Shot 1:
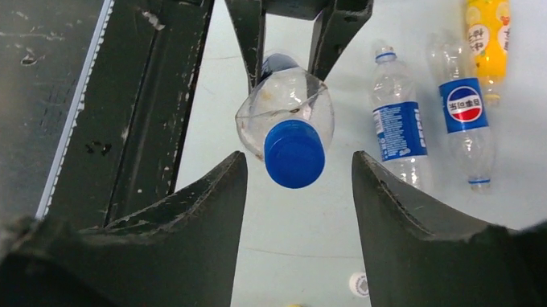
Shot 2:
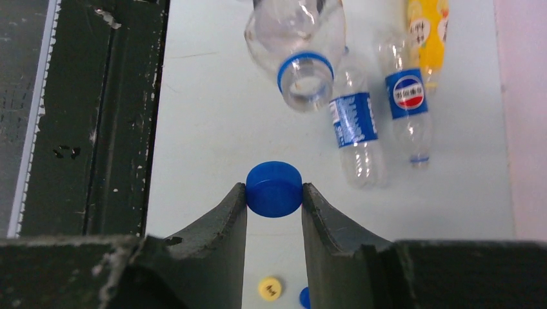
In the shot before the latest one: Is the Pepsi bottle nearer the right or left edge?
right
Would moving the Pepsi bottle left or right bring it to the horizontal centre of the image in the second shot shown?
left
